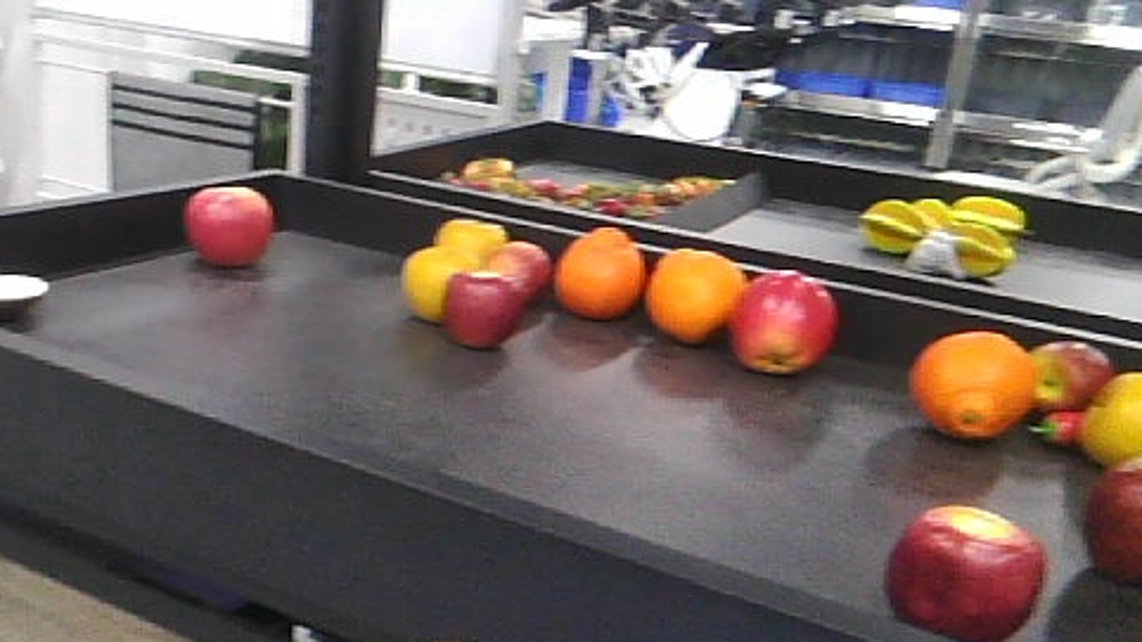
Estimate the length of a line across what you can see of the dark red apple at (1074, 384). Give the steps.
Actual size ≈ 6.0 cm
Opposite edges: (1071, 342), (1076, 409)
Apparent size = √((1076 - 1071)² + (409 - 342)²) = 67 px
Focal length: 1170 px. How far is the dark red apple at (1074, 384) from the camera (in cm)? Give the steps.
Depth = focal length × actual size / apparent size = 1170 × 6.0 / 67 = 104.8 cm
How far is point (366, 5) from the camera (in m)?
1.45
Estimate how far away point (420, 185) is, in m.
1.53
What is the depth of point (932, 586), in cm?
65.7
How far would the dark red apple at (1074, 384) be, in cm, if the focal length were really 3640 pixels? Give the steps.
Depth = focal length × actual size / apparent size = 3640 × 6.0 / 67 = 326.0 cm
